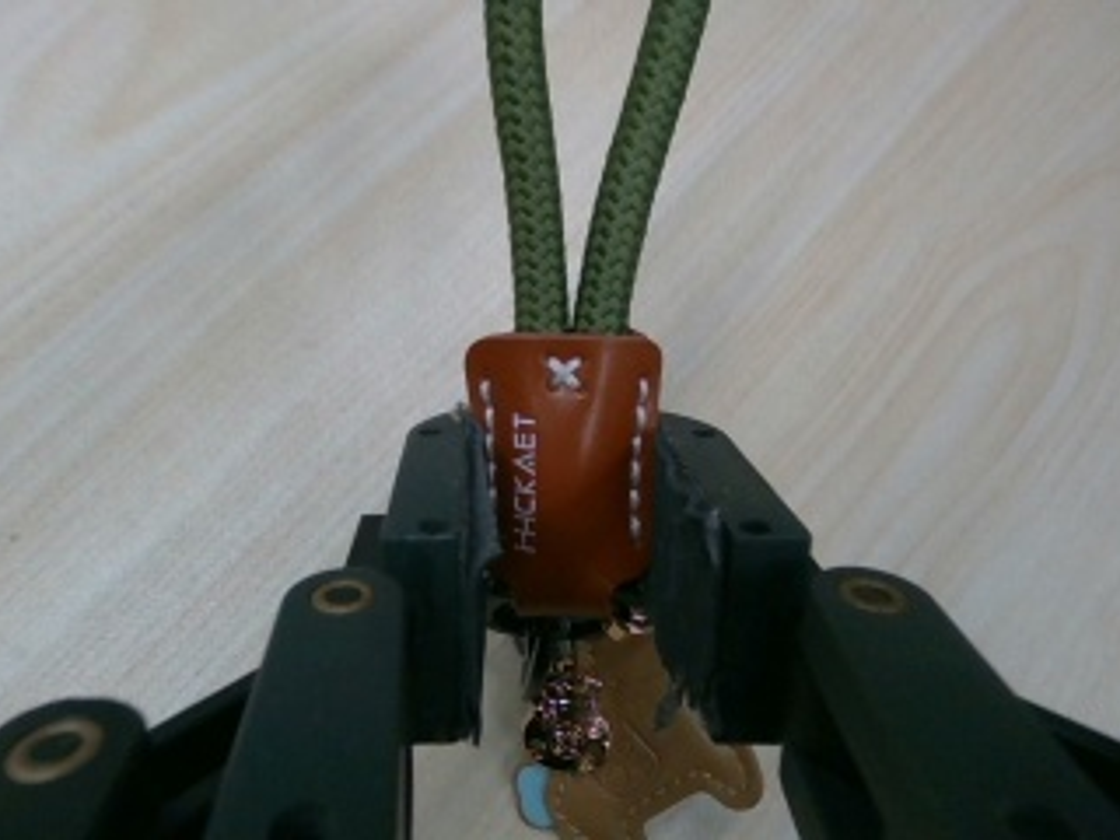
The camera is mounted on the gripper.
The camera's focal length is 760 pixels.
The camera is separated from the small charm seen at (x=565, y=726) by 11 centimetres.
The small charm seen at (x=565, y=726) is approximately 1 centimetre in width.
